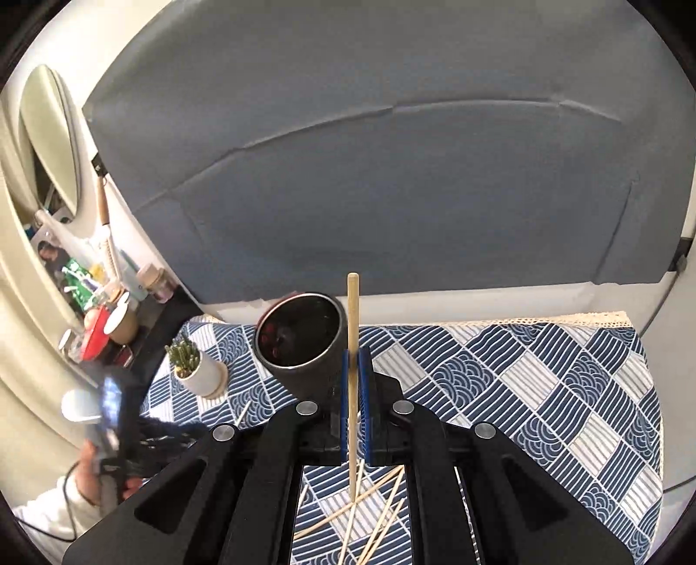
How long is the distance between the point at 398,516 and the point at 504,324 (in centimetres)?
31.7

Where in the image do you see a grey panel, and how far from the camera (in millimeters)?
(391, 173), 312 millimeters

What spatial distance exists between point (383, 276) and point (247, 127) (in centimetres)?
31.4

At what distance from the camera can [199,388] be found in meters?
0.40

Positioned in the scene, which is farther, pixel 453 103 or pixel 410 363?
pixel 410 363

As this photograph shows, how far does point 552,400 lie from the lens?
0.26 metres

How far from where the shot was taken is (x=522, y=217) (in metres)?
0.31

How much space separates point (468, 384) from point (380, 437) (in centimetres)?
31.6

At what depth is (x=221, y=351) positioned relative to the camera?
1.643 ft

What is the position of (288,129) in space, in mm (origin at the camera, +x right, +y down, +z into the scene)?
(-73, -202, 290)

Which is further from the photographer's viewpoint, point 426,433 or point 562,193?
point 562,193

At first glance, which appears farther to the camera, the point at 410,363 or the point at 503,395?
the point at 410,363

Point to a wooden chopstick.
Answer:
[352, 313]

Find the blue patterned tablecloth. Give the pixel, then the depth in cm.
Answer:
[543,383], 28.3 cm

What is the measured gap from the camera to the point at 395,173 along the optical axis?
310mm

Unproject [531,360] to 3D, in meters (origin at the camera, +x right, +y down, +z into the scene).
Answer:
(0.270, 0.104, 0.311)

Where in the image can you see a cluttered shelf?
(100,313)

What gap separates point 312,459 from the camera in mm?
67

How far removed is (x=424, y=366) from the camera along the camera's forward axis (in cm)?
36.8

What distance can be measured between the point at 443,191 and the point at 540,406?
317 mm

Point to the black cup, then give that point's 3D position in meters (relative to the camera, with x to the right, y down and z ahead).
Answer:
(300, 343), at (-0.059, 0.070, 0.342)

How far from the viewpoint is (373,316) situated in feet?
1.57
